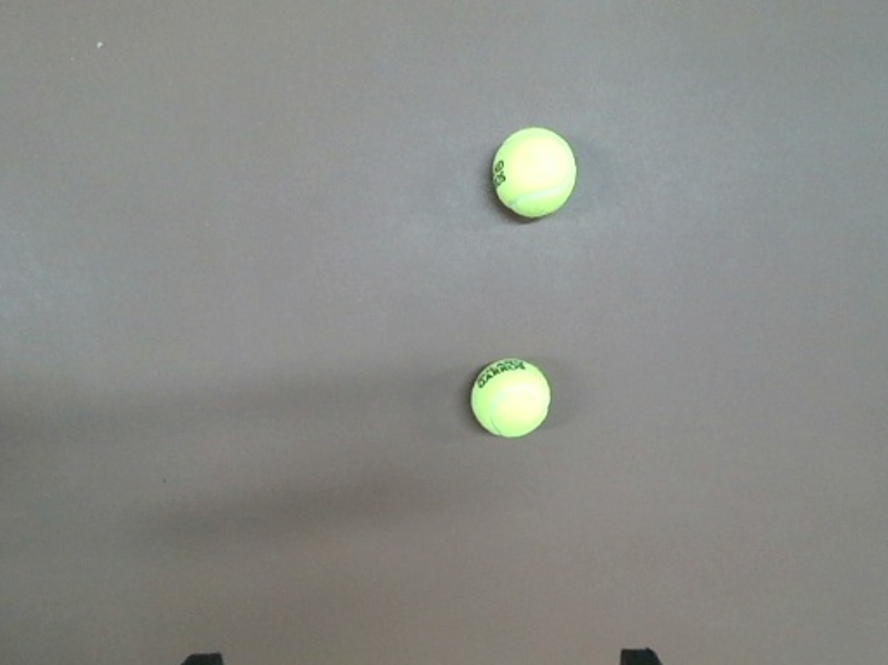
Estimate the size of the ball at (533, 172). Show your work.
Actual size ≈ 6.7 cm
Edges: (514, 211), (553, 132)
Size in the image = √((553 − 514)² + (211 − 132)²) = 88 px
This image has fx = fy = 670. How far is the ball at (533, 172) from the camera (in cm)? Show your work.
Distance = focal length × actual size ÷ size in the image = 670 × 6.7 ÷ 88 = 51.0 cm
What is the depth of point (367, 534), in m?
0.640
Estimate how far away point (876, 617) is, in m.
0.683
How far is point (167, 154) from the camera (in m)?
0.560
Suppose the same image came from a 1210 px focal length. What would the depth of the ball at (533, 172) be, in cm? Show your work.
Distance = focal length × actual size ÷ size in the image = 1210 × 6.7 ÷ 88 = 92.1 cm
